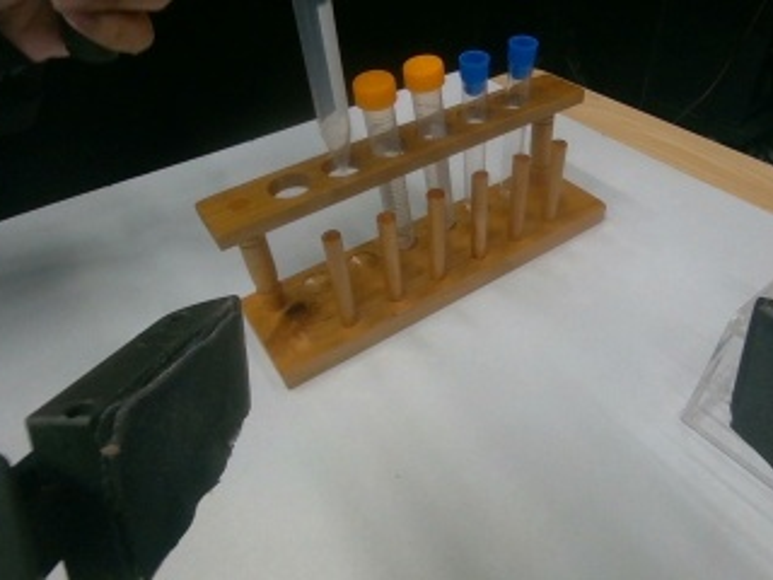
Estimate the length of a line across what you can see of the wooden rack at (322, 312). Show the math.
True size: about 19.7 cm
Edge pixels: (254, 290), (567, 148)
Apparent size = sqrt((567 - 254)^2 + (290 - 148)^2) = 344 px
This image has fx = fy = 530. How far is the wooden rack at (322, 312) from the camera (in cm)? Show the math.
Distance = focal length * true size / apparent size = 530 * 19.7 / 344 = 30.4 cm
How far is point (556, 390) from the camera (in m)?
0.269
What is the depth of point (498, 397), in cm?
26.8
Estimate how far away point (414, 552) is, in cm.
21.5
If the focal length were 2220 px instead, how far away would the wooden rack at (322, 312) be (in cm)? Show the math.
Distance = focal length * true size / apparent size = 2220 * 19.7 / 344 = 127.1 cm
